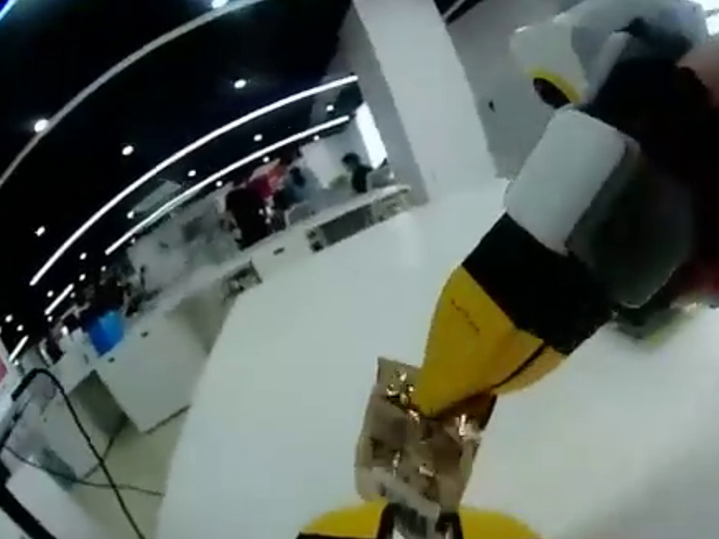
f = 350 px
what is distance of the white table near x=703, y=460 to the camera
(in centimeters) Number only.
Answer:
8.8
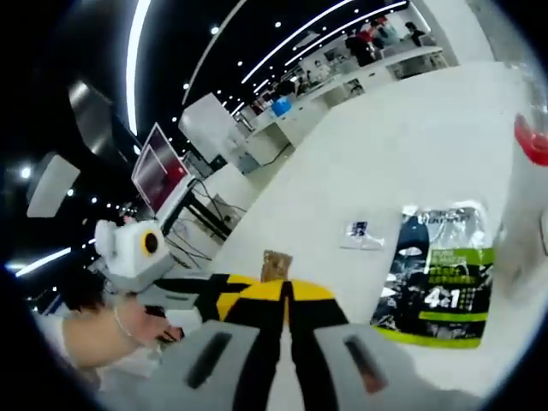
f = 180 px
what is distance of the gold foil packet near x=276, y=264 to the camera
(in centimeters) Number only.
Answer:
14.2
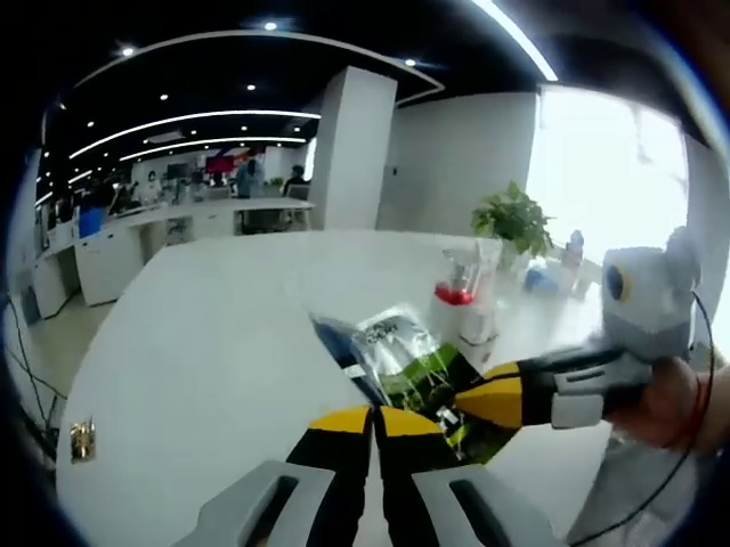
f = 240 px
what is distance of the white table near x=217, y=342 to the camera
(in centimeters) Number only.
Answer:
30.6
